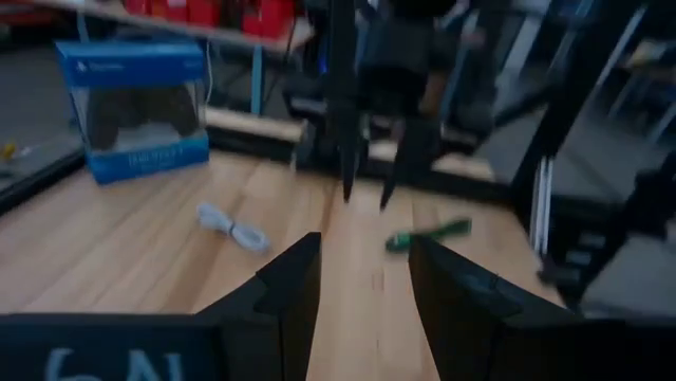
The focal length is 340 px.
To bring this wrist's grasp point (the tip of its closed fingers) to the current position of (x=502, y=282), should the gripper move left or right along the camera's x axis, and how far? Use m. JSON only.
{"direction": "right", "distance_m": 0.025}

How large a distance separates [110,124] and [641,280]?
274.1cm

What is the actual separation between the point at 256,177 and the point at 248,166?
0.040 meters

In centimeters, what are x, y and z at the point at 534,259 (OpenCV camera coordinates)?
(30.1, 10.2, 52.5)

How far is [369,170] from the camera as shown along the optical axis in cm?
64.1

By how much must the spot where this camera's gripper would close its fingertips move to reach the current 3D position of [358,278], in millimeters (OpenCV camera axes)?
(13, 88, 322)

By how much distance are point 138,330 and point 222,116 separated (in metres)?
0.776

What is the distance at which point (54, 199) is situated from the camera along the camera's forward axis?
1.510 ft

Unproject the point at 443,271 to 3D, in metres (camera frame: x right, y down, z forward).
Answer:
(0.024, 0.018, 0.081)

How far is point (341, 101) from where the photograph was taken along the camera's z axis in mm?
296

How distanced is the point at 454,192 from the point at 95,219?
57.2cm

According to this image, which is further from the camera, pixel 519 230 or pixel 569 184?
pixel 569 184

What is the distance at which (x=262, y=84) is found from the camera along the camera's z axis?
7.808 ft

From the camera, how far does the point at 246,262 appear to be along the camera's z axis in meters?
0.422

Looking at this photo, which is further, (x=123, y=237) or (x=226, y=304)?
(x=123, y=237)

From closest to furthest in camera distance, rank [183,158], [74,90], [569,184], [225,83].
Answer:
[74,90] < [183,158] < [569,184] < [225,83]

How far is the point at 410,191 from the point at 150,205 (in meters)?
0.433

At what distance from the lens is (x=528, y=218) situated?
60.1 cm

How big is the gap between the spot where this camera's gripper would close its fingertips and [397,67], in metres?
0.187

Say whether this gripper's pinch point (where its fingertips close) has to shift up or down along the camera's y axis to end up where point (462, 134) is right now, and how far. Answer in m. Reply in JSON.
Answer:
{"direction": "up", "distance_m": 0.070}

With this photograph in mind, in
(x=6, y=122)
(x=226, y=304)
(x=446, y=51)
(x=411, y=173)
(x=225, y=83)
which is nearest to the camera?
(x=226, y=304)

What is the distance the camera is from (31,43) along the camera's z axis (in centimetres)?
336.6

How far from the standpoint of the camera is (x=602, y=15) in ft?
1.509

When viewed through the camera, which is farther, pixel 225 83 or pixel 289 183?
pixel 225 83

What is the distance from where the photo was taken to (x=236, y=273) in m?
0.405

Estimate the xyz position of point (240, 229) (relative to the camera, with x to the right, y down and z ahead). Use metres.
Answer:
(-0.133, 0.047, 0.453)
